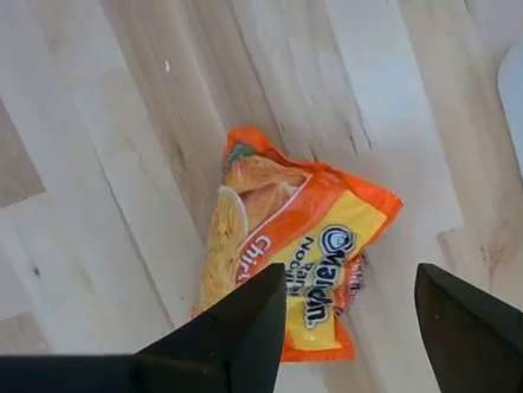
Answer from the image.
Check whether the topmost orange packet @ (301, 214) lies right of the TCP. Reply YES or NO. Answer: NO
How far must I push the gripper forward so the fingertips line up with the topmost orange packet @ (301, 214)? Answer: 11.0 centimeters
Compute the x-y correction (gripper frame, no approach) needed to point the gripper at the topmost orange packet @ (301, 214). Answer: left by 2.0 centimeters; down by 2.1 centimeters
